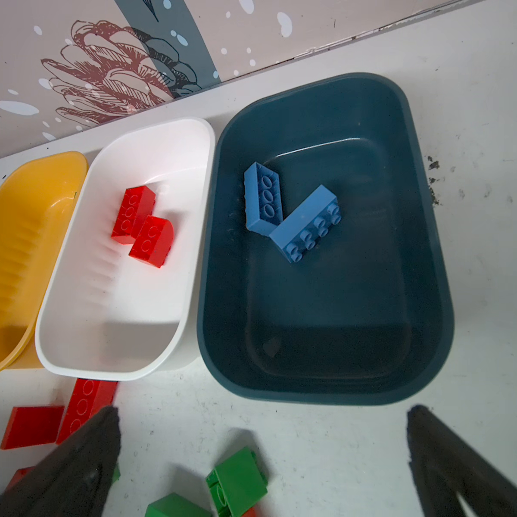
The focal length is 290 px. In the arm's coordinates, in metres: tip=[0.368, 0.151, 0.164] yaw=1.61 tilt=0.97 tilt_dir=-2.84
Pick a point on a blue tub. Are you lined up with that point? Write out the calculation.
Blue tub: at (425, 250)
Where the gripper would land if lowered vertically: (331, 411)
Offset right in the image: about 0.078 m
Offset up in the image: about 0.088 m
Image right, in the arm's axes = (cos(yaw), sin(yaw)) = (cos(1.61), sin(1.61)) = (-0.039, 0.999)
Image up, in the arm's axes = (-sin(yaw), cos(yaw)) = (-0.999, -0.039)
Move = offset right * image right + offset up * image up = 0.078 * (-0.039, 0.999) + 0.088 * (-0.999, -0.039) = (-0.091, 0.074) m
Goal = tip + move = (0.368, 0.151) + (-0.091, 0.074) = (0.277, 0.225) m
Length of the move = sqrt((-0.091)^2 + 0.074^2) = 0.117 m
Lined up (within 0.02 m)? 0.117 >= 0.02, so no
